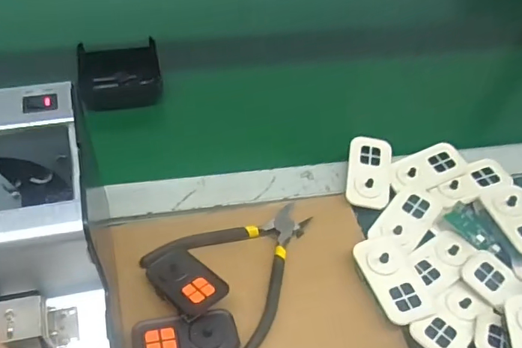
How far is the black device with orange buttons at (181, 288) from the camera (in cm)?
37.5
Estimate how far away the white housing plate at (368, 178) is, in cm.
44.8
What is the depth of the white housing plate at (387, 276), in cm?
38.3
